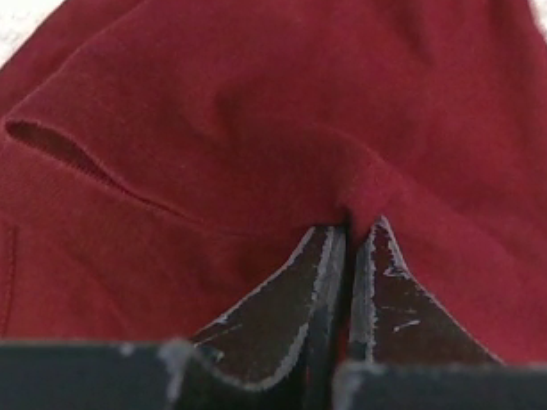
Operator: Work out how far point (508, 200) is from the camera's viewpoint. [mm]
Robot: 226
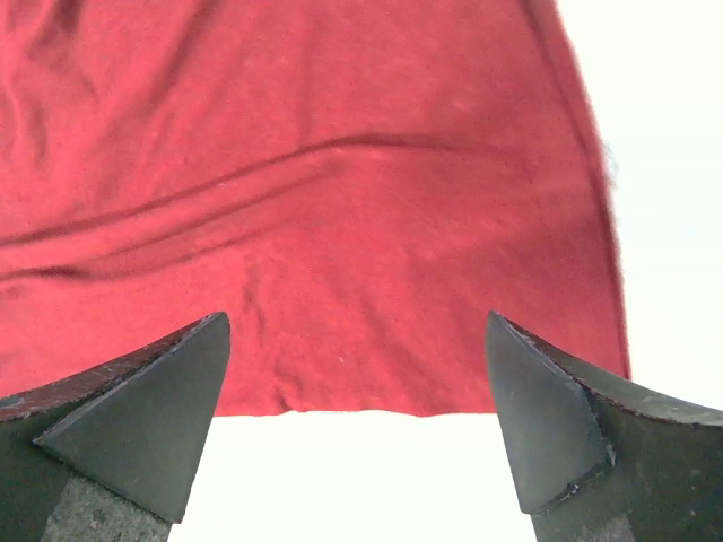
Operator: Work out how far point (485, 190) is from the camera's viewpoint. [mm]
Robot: 202
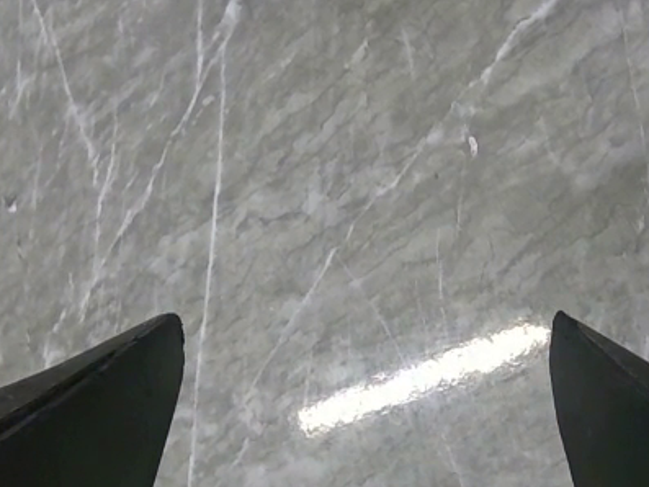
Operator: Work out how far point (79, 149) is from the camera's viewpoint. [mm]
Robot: 456
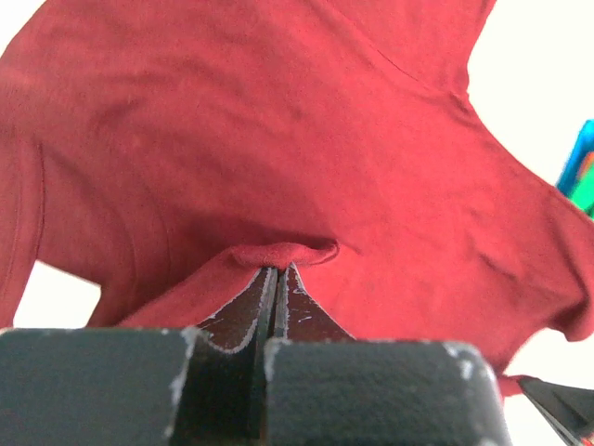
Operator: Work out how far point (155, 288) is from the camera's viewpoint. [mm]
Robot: 209
